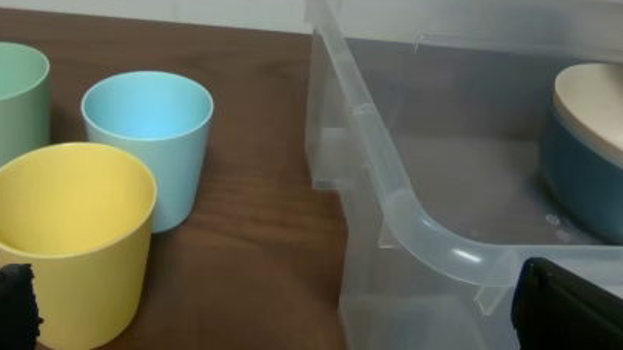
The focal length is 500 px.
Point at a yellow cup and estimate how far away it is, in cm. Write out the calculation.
Location: (70, 235)
Edge pixels: (36, 150), (129, 322)
Apparent size = sqrt((129 - 36)^2 + (322 - 150)^2) = 196 px
Actual size ≈ 10.1 cm
Distance = focal length * actual size / apparent size = 500 * 10.1 / 196 = 25.8 cm
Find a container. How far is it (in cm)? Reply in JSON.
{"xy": [401, 210], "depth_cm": 17.0}
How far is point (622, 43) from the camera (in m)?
0.407
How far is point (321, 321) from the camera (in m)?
0.283
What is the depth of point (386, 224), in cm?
17.2
